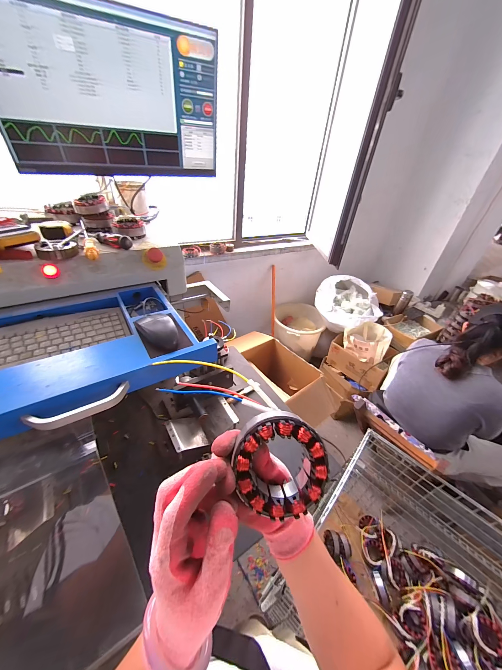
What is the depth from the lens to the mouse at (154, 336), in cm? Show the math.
Edges: (136, 329), (178, 330)
Real size across the line of sight: about 8.1 cm
Size in the image = sqrt((178 - 136)^2 + (330 - 329)^2) = 42 px
Focal length: about 250 px
Distance = focal length * real size / size in the image = 250 * 8.1 / 42 = 48.2 cm
